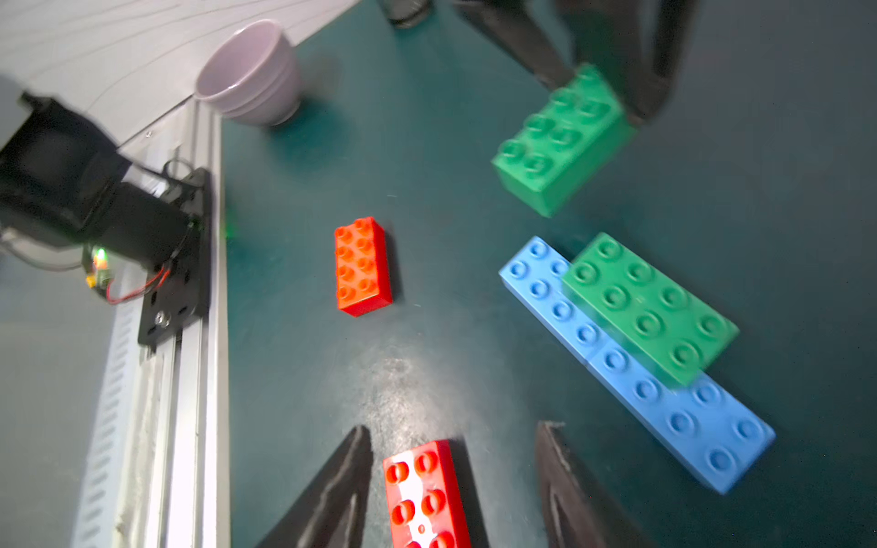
What's the z-distance of the green lego brick at pixel <665, 326> from the camera? Use cm.
=> 13.4
left or right of the jaws: the blue brick at pixel <708, 429>
=> right
Is the green lego brick at pixel <665, 326> right of the gripper or left of it?
=> right
